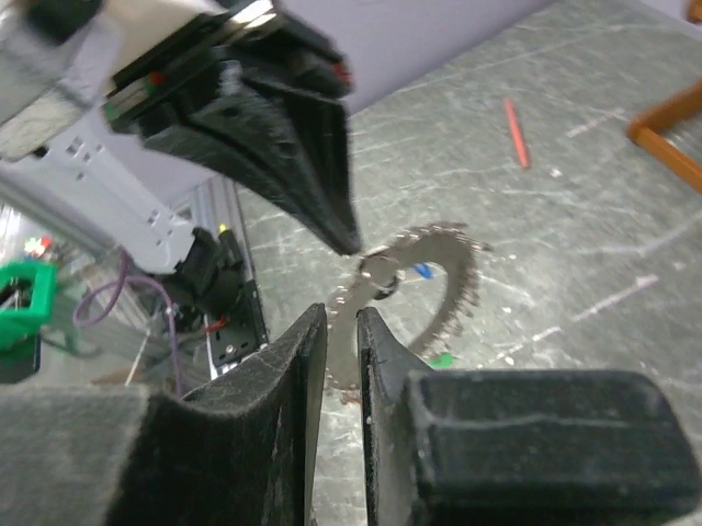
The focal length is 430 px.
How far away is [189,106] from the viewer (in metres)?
0.156

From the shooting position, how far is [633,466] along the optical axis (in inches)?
1.18

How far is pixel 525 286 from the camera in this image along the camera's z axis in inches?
19.37

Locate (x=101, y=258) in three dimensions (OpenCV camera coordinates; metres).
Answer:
(-0.492, -0.004, 0.817)

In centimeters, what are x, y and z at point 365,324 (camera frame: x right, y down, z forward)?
(0.2, 1.8, 12.1)

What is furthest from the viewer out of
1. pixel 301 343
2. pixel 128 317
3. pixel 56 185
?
pixel 128 317

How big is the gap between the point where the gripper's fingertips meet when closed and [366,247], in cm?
45.6

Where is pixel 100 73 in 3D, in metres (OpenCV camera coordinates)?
(-0.067, -0.048, 0.110)

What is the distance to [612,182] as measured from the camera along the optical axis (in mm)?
520

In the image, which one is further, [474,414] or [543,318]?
[543,318]

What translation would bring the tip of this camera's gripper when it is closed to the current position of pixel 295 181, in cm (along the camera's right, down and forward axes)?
(-2.6, -5.3, 4.8)

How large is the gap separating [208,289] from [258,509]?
0.536m

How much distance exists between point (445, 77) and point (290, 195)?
0.624 m

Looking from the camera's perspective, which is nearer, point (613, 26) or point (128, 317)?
point (613, 26)

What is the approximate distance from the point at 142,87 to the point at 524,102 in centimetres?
60.9

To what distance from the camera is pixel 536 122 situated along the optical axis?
0.613 meters

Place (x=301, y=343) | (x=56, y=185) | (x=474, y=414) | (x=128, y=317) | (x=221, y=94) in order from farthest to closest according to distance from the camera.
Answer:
(x=128, y=317), (x=56, y=185), (x=221, y=94), (x=301, y=343), (x=474, y=414)

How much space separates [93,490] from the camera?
29 mm

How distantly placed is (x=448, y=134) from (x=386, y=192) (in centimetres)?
13.4

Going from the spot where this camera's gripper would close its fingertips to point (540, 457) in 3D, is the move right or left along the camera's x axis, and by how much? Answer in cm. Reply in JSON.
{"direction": "right", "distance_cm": 1.6}

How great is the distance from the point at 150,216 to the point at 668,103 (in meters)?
0.609

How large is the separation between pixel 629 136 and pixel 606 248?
15.8 cm

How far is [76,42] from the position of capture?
0.102 m

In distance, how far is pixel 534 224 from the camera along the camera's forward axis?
529 mm

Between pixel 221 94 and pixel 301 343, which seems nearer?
pixel 301 343

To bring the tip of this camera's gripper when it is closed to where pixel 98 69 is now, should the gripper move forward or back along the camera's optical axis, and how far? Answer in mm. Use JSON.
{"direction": "back", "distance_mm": 41}

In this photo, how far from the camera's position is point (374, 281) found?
0.826 ft
